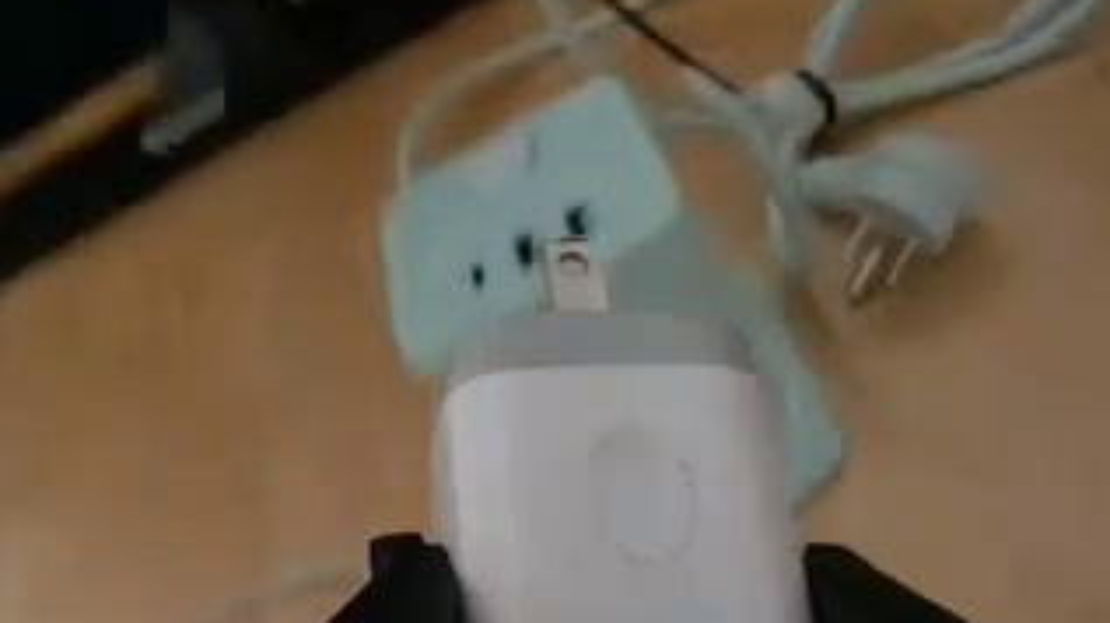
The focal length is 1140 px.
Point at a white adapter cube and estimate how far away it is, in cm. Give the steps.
Position in the image: (618, 530)
Edge pixels: (452, 562), (794, 531)
Span in pixels = √((794 − 452)² + (562 − 531)²) = 343 px
Actual span ≈ 3.1 cm
Depth = focal length × actual span ÷ span in pixels = 1140 × 3.1 ÷ 343 = 10.3 cm
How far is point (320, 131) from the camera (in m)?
0.54
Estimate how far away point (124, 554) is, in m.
0.40
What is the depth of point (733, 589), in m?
0.10
